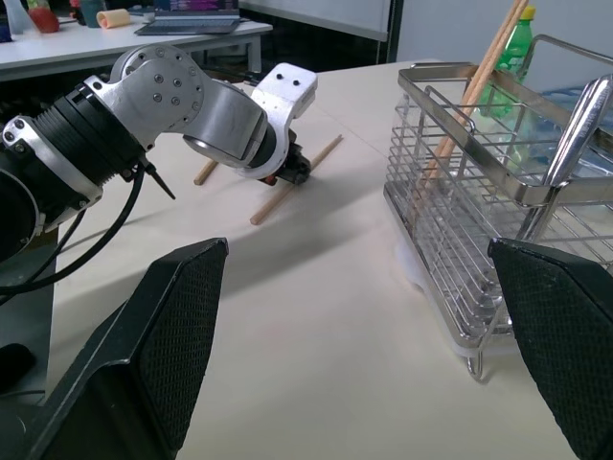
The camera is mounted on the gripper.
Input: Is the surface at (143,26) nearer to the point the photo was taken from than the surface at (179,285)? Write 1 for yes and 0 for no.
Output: 0
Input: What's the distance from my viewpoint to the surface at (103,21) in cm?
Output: 117.6
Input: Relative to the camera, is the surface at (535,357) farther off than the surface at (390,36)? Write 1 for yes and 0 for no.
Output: 0
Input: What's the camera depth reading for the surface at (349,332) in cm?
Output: 28.8
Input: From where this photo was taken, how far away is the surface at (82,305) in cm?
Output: 30.9
